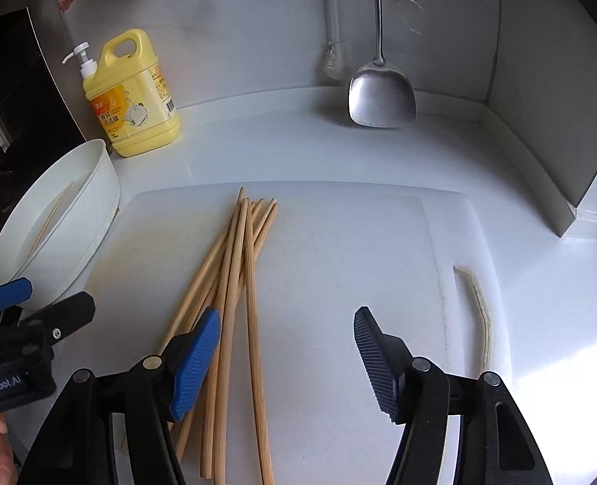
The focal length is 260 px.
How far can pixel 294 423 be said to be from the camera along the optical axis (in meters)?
0.128

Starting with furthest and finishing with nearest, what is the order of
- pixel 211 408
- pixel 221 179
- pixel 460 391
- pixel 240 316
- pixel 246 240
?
1. pixel 221 179
2. pixel 246 240
3. pixel 240 316
4. pixel 211 408
5. pixel 460 391

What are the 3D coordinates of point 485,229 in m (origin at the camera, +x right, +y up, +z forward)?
(0.190, 0.015, 0.211)

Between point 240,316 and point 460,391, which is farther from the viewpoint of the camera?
point 240,316

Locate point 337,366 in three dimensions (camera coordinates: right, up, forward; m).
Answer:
(0.025, -0.077, 0.148)

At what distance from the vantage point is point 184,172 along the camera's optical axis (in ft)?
1.024

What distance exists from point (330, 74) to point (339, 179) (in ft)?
0.661

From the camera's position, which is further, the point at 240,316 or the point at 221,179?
the point at 221,179

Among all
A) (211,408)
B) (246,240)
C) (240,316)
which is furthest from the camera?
(246,240)

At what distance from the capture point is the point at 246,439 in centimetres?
12.2

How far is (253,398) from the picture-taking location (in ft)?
0.449

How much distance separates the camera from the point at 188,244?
0.220 m

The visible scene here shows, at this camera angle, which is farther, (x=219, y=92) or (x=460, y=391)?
(x=219, y=92)

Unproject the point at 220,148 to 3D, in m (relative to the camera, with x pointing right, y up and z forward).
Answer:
(-0.109, 0.134, 0.337)

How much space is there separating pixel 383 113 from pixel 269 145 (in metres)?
0.162

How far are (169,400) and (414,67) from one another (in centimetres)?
47.5

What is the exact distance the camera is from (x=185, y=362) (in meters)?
0.075

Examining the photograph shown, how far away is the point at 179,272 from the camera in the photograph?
202 millimetres

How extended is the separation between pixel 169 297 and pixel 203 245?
2.15 inches

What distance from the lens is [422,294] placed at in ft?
0.560

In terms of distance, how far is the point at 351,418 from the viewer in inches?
4.98

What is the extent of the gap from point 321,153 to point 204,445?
0.309m

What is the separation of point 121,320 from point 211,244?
0.108m
